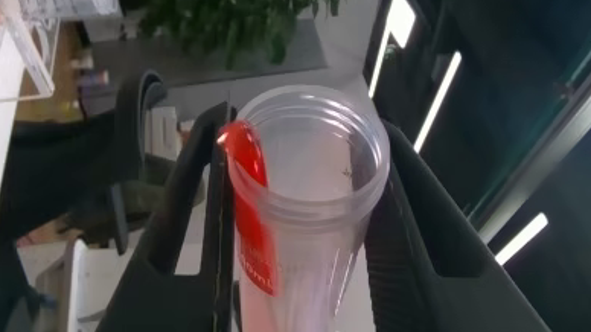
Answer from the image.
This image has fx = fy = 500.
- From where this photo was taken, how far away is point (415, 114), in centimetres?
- Roughly 430.9 cm.
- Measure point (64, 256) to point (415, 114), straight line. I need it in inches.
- Roughly 126.5 in.
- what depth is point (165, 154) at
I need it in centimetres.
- Roughly 312.7 cm.
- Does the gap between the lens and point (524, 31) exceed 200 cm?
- Yes.
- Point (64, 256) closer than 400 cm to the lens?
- Yes.
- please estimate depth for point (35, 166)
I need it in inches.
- Roughly 23.1 in.
